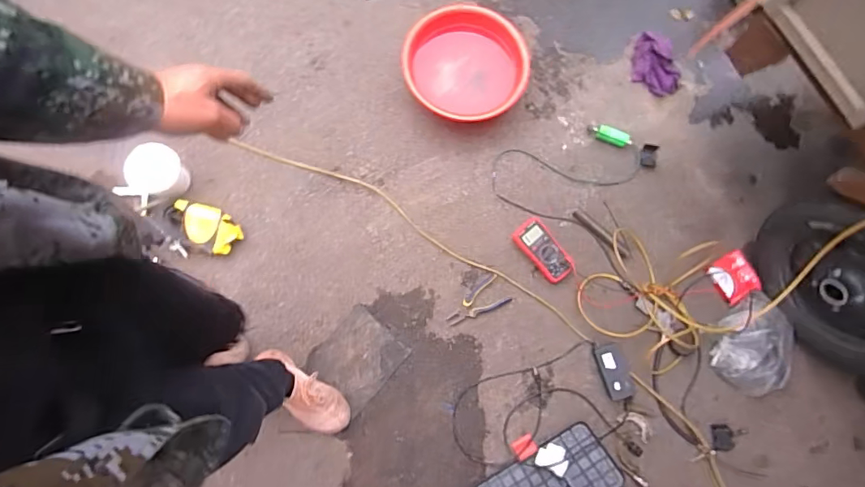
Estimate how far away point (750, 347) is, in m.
1.254
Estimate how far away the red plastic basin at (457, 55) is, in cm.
143.0
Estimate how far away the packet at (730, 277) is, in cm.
135.4
